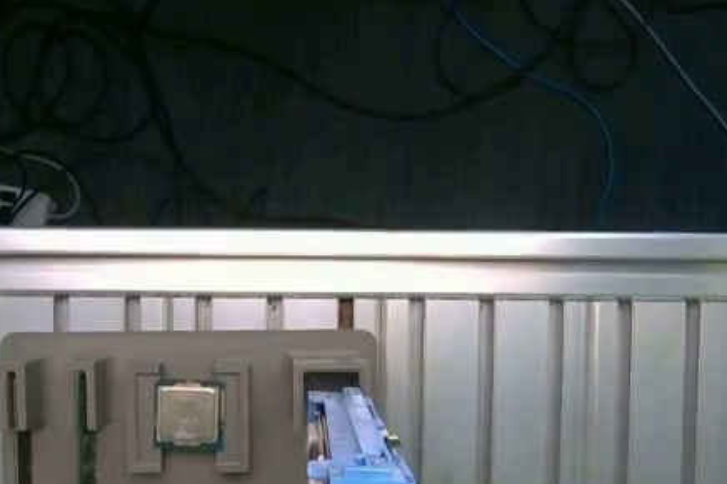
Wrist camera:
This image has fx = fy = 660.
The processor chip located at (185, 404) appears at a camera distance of 34.9 cm.
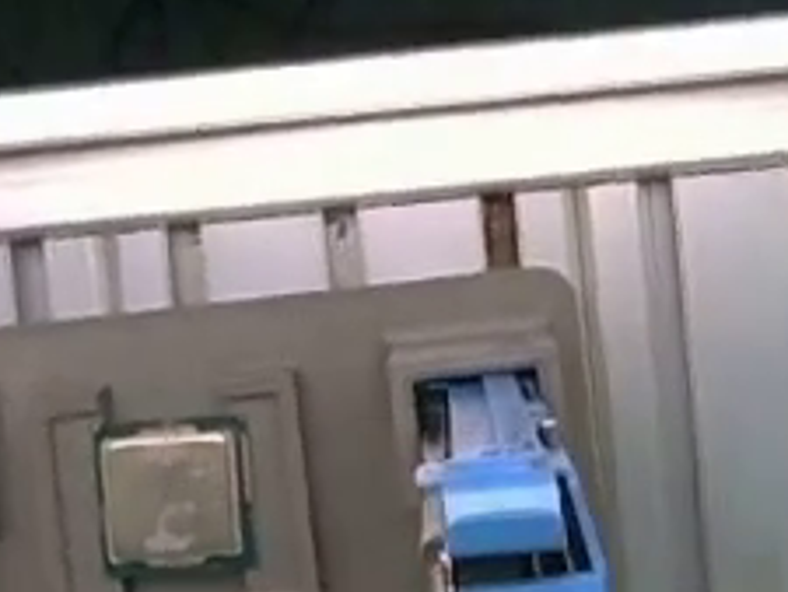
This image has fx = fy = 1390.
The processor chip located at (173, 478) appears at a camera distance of 32.9 cm.
